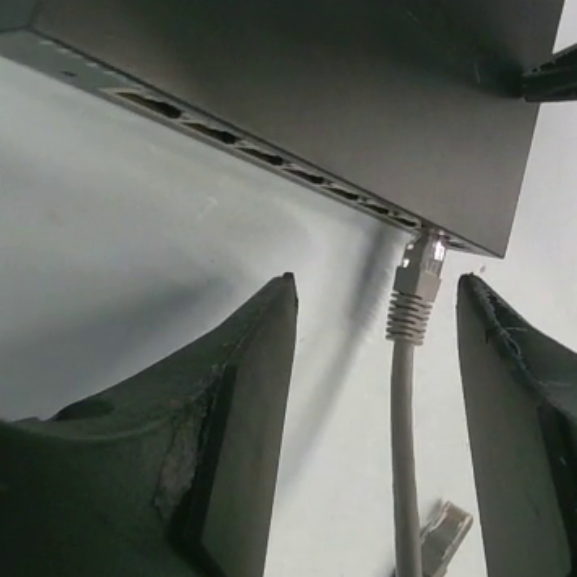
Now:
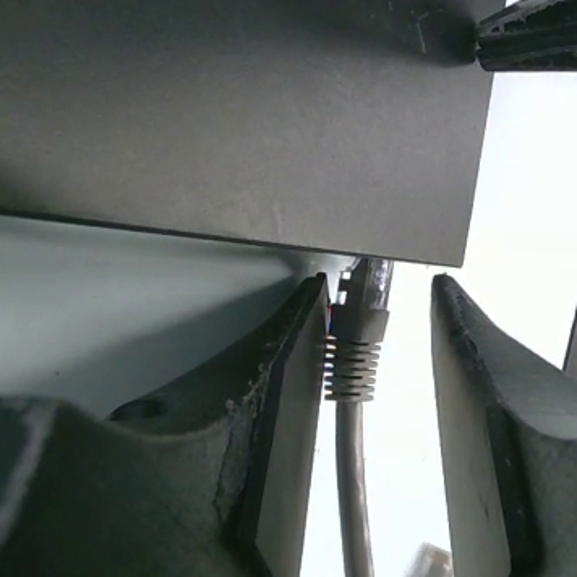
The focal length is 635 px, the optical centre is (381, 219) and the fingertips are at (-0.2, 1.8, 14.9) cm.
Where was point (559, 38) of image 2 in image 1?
out of view
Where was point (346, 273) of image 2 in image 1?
[409, 244]
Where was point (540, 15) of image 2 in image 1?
[565, 58]
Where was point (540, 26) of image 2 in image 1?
[565, 66]
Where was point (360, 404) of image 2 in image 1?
[412, 345]
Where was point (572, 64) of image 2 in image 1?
out of view
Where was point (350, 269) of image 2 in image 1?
[413, 242]
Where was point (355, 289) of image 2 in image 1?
[415, 256]
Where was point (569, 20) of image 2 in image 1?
out of view
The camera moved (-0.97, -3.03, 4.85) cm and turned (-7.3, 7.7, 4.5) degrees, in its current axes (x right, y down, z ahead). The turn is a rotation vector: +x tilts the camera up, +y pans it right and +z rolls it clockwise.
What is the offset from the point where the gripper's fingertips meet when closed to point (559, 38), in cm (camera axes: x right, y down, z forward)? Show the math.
Match in image 1: out of view, so can't triangulate
Estimated depth ≈ 13.5 cm
Right of the camera = (x - centre x) * depth / focal length = (559 - 381) * 13.5 / 635 = 3.8 cm
Down from the camera = (y - centre y) * depth / focal length = (38 - 219) * 13.5 / 635 = -3.8 cm
From the fingertips = (right, down, depth) - fingertips = (3.8, -3.8, 13.5) - (-0.2, 1.8, 14.9) = (4.0, -5.6, -1.4) cm
Between the fingers? no
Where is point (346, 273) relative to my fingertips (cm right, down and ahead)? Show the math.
Match in image 1: (409, 244)
Lens distortion: small
Corrected for the turn = (409, 244) rotated by (7.3, -7.7, -4.5) degrees = (322, 164)
Disparity in y = 164 - 273 = -109 px
Pixels from centre = 164 - 219 = -55 px
Depth = (focal length * move down - pixels from centre * move ahead) / disparity = (635 * (-3.03) - (-55) * 4.85) / (-109) = (-1924.05 - (-266.75)) / (-109) = -1657.3 / (-109) = 15.2 cm
Right of the camera = (x - centre x) * depth / focal length = (346 - 381) * 15.2 / 635 = -0.8 cm
Down from the camera = (y - centre y) * depth / focal length = (273 - 219) * 15.2 / 635 = 1.3 cm
From the fingertips = (right, down, depth) - fingertips = (-0.8, 1.3, 15.2) - (-0.2, 1.8, 14.9) = (-0.6, -0.5, 0.3) cm
Between the fingers? yes
